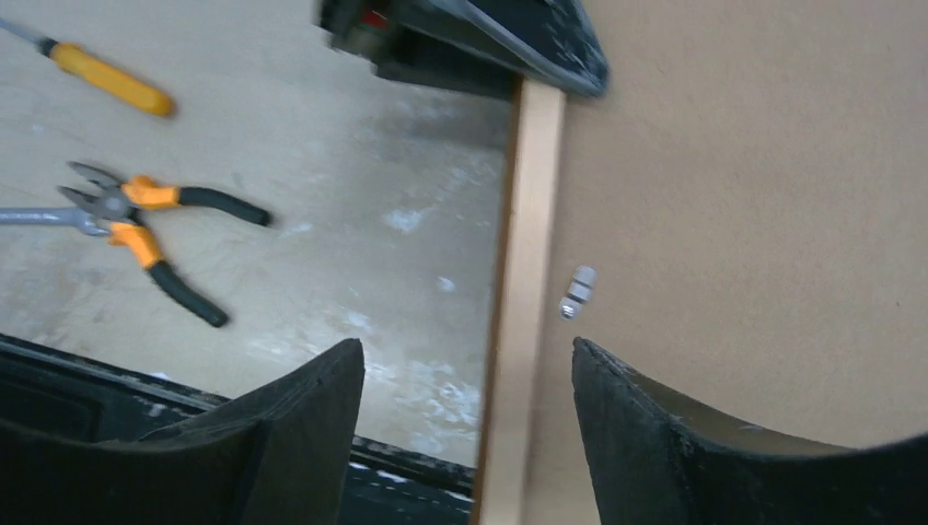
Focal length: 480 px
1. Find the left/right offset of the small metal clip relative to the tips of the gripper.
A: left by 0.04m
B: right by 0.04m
B
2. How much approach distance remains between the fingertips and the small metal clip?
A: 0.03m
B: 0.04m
B
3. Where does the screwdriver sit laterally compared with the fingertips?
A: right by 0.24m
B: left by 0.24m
B
